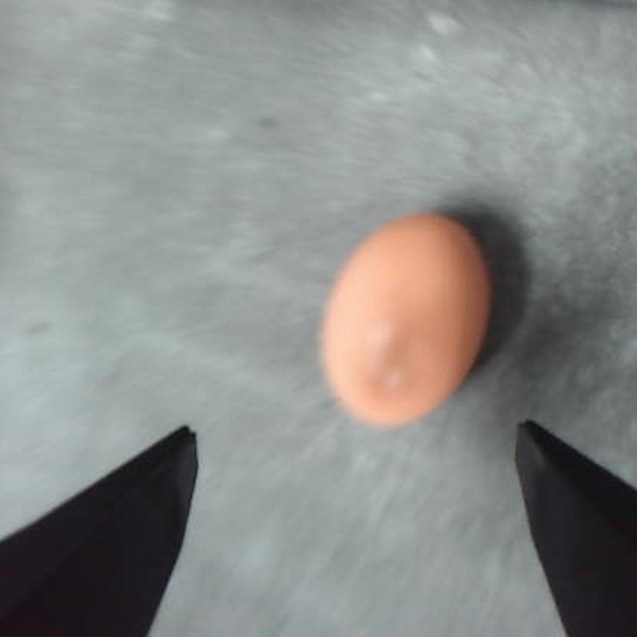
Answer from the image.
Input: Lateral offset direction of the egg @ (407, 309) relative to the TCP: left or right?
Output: right
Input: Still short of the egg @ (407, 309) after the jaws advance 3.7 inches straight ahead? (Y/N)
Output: N
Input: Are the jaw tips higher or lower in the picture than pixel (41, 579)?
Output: higher
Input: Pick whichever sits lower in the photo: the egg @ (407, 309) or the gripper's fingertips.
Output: the gripper's fingertips
